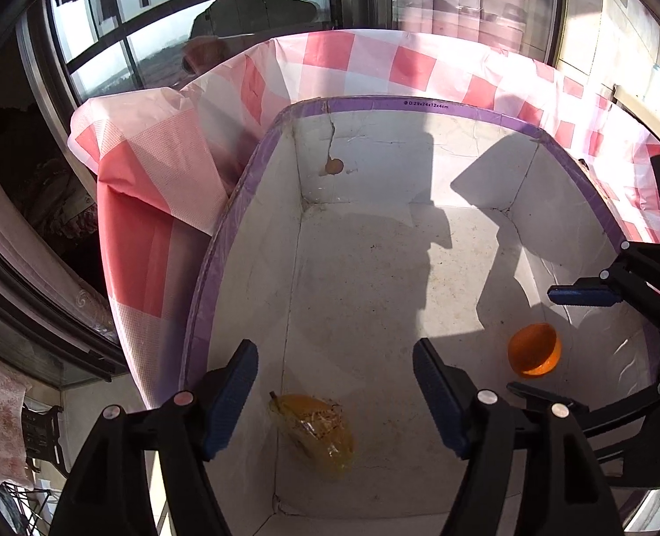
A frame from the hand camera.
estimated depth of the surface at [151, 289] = 89 millimetres
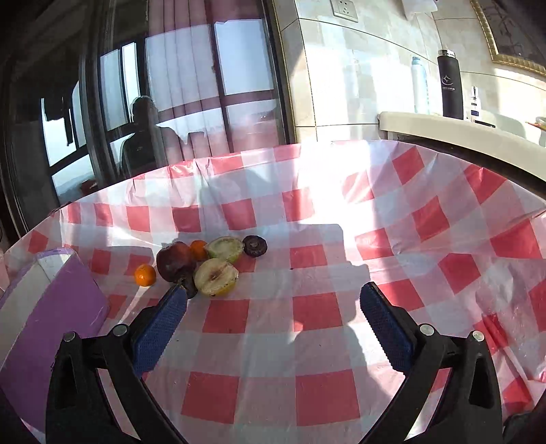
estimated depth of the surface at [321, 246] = 345 millimetres
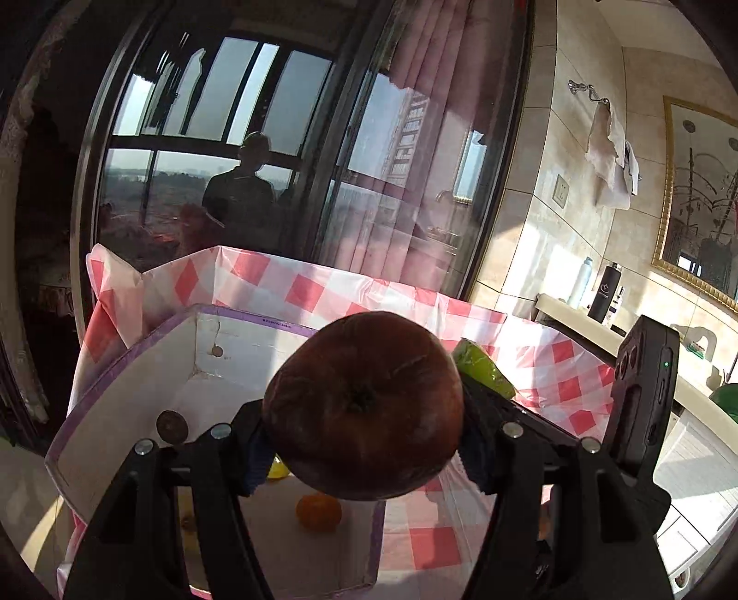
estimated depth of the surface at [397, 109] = 564 millimetres
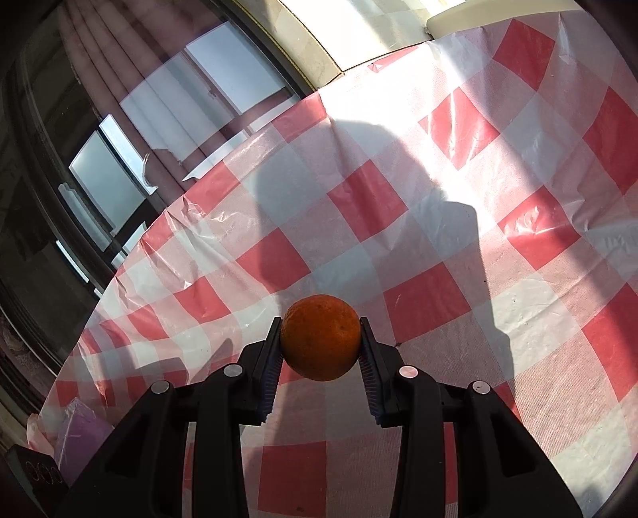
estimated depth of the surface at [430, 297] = 165 millimetres
